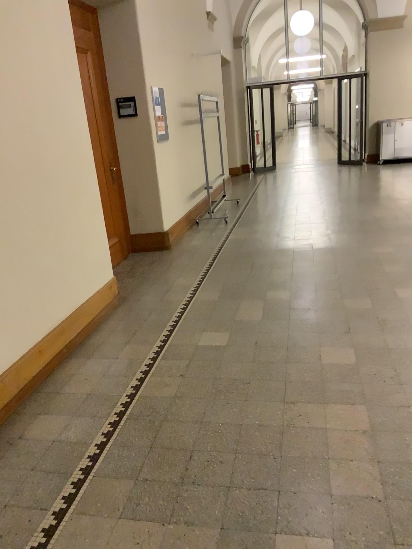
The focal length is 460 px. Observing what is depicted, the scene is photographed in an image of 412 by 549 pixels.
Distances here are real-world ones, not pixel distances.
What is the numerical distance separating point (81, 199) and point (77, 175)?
17cm

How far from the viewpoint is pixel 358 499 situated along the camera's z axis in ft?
5.68

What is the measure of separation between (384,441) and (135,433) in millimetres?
1151

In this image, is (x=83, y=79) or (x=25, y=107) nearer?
(x=25, y=107)

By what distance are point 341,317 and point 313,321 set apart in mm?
206

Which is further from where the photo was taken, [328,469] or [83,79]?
[83,79]

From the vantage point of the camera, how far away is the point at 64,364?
2.95 metres

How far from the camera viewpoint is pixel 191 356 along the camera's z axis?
293cm

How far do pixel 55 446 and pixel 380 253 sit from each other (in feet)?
11.5

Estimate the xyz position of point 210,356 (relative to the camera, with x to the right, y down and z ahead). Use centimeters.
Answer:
(3, 56, 291)

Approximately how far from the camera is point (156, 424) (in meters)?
2.29

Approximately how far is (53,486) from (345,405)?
55.3 inches

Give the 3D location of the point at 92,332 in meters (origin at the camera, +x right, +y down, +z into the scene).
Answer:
(-0.84, 0.47, 3.39)

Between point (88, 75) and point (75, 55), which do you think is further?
point (88, 75)

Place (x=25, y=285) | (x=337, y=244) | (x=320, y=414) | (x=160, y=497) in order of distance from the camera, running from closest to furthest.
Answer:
(x=160, y=497)
(x=320, y=414)
(x=25, y=285)
(x=337, y=244)

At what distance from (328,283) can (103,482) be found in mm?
2567

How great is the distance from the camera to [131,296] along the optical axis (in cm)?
404

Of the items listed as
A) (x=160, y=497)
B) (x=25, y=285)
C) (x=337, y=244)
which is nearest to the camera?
(x=160, y=497)

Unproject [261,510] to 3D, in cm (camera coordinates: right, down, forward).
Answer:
(21, 91, 173)

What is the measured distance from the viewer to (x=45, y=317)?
288 centimetres

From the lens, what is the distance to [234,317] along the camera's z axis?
3422mm

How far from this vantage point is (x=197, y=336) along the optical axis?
10.4ft

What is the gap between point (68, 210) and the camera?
127 inches
